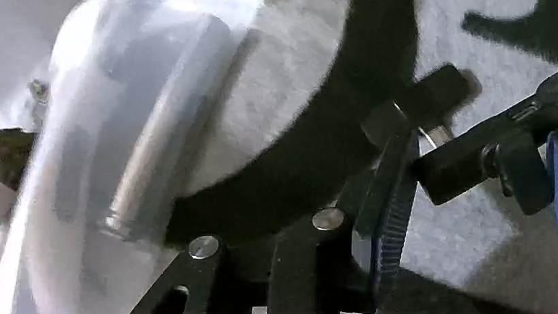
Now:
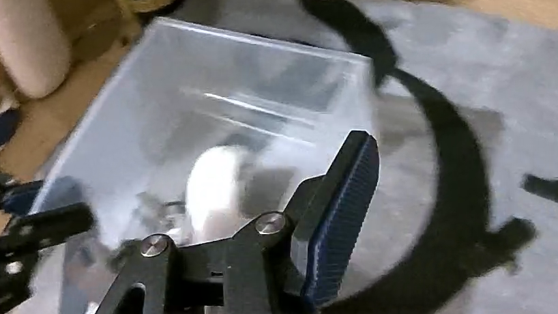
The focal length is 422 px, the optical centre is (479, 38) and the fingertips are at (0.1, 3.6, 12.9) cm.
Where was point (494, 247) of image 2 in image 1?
[421, 113]
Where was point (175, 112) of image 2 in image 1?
out of view
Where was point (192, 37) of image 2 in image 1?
out of view
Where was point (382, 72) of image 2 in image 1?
out of view
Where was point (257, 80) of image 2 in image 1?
out of view
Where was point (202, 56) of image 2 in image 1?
out of view
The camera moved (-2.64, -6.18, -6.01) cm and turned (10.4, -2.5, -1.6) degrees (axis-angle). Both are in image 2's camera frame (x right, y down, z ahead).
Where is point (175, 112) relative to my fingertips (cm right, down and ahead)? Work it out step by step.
Same point in image 1: out of view, so can't triangulate
Estimated depth ≈ 24.5 cm
Right of the camera ≈ -22.1 cm
Down from the camera ≈ 5.4 cm
Offset = (right, down, depth) - fingertips = (-22.1, 5.4, 24.5) - (0.1, 3.6, 12.9) = (-22.2, 1.8, 11.6) cm
Between the fingers? no
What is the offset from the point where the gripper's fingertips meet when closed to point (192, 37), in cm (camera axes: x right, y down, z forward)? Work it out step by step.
Same point in image 1: out of view, so can't triangulate
Estimated depth ≈ 22.7 cm
Right of the camera ≈ -18.6 cm
Down from the camera ≈ 0.0 cm
Offset = (right, down, depth) - fingertips = (-18.6, 0.0, 22.7) - (0.1, 3.6, 12.9) = (-18.7, -3.6, 9.8) cm
Between the fingers? no
